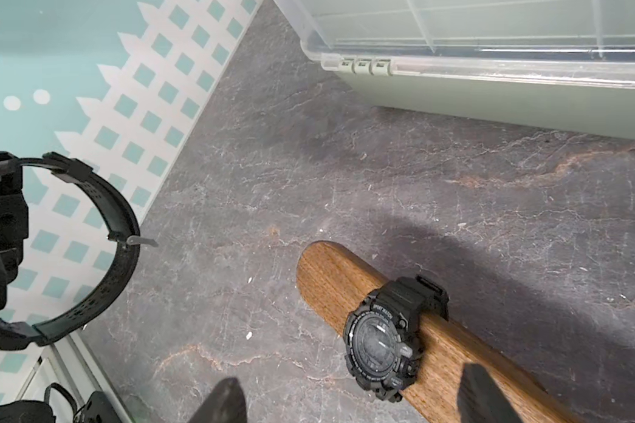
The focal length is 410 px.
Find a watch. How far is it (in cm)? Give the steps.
Position in the image: (383, 344)
Edges: (350, 313), (422, 347)
Apparent size = sqrt((422 - 350)**2 + (347 - 313)**2) = 80 px
True size ~ 5.0 cm
Distance = focal length * true size / apparent size = 410 * 5.0 / 80 = 25.6 cm
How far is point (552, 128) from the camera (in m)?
0.35
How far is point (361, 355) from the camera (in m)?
0.27
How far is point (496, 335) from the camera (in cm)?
31.3
